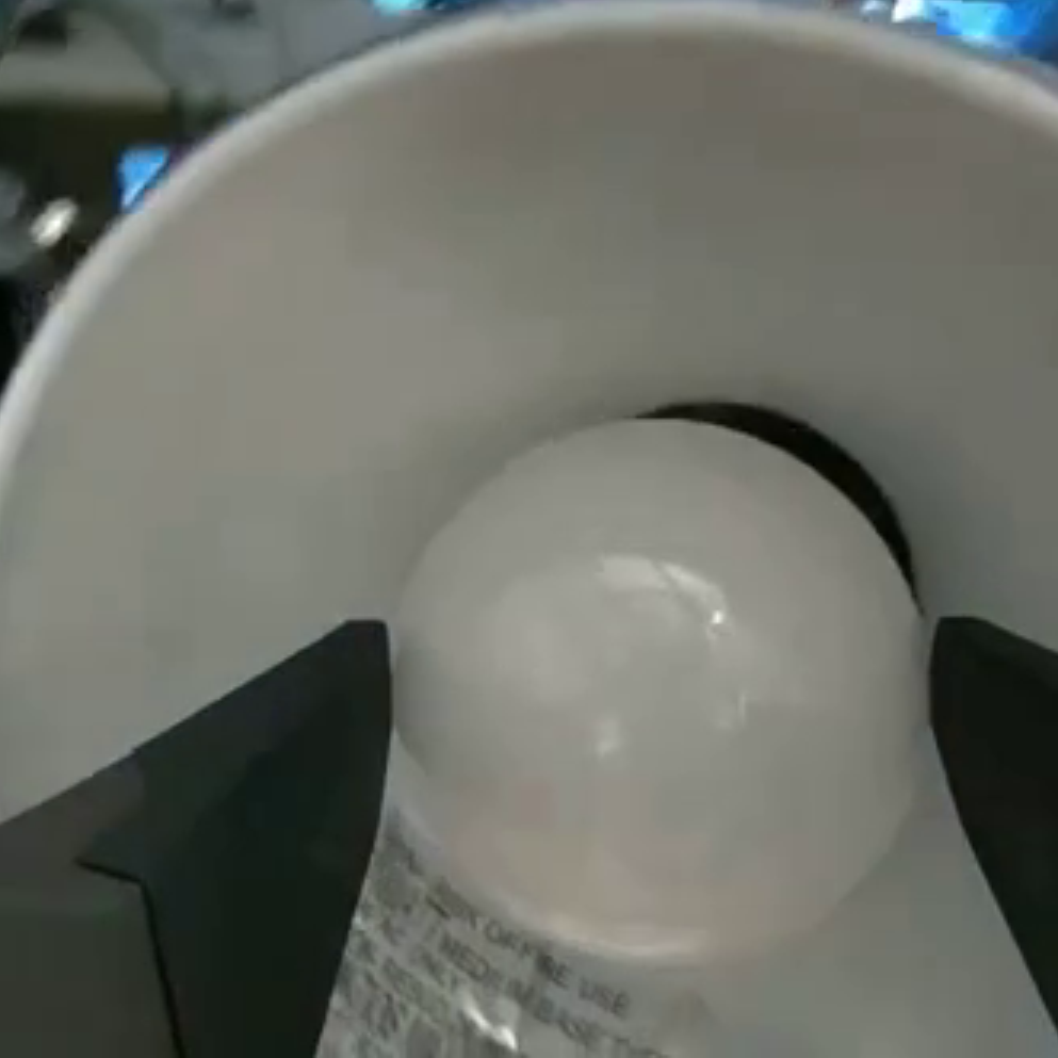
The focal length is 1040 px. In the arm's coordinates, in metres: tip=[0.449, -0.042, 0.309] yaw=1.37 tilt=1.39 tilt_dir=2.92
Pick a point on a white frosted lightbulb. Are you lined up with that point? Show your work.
White frosted lightbulb: at (647, 660)
Spot straight below the gripper: (671, 664)
Error right in the image ≈ -0.004 m
Error up in the image ≈ -0.005 m
Image right, in the arm's axes = (cos(yaw), sin(yaw)) = (cos(1.37), sin(1.37)) = (0.199, 0.980)
Image up, in the arm's axes = (-sin(yaw), cos(yaw)) = (-0.980, 0.199)
Move = error right × image right + error up × image up = -0.004 × (0.199, 0.980) + (-0.005) × (-0.980, 0.199) = (0.004, -0.005) m
Goal = tip + move = (0.449, -0.042) + (0.004, -0.005) = (0.453, -0.047) m
Distance to move = √(0.004² + (-0.005)²) = 0.006 m
Lined up (within 0.02 m)? 0.006 < 0.02, so yes
